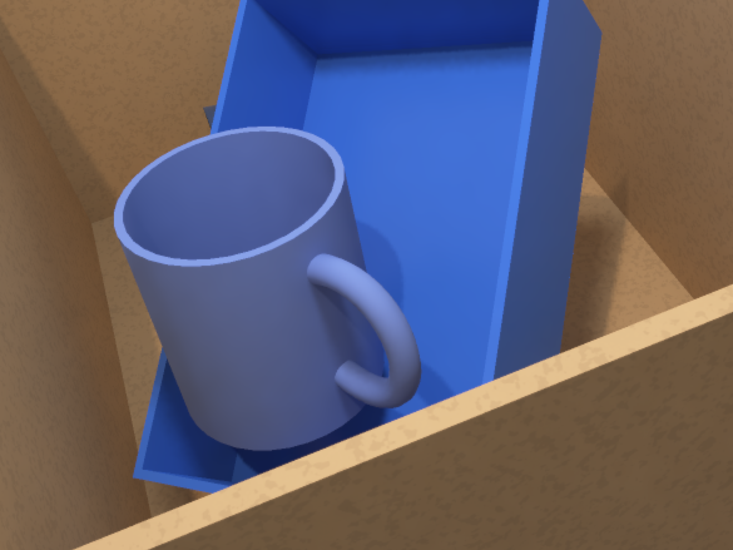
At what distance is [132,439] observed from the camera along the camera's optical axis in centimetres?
50.1

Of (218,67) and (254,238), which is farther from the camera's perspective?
(218,67)

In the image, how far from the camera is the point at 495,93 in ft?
1.329

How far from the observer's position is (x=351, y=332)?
339mm

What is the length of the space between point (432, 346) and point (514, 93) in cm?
10.7

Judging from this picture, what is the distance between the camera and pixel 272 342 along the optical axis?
0.320 m

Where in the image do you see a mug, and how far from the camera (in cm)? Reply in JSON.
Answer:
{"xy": [268, 302], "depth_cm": 31.0}

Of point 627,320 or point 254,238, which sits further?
point 627,320

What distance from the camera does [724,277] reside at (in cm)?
46.2

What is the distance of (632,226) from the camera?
21.56 inches

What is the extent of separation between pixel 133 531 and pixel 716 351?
5.38 inches

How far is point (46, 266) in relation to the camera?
0.451 metres

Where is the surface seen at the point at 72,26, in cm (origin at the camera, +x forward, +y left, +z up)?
(54.6, 16.0, 13.5)

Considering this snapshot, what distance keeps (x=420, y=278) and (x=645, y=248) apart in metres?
0.187

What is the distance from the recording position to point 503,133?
39.9cm

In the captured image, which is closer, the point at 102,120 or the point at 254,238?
the point at 254,238

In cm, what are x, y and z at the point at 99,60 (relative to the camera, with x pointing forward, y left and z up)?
(56.4, 15.0, 12.0)

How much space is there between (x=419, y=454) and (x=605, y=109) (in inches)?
13.69
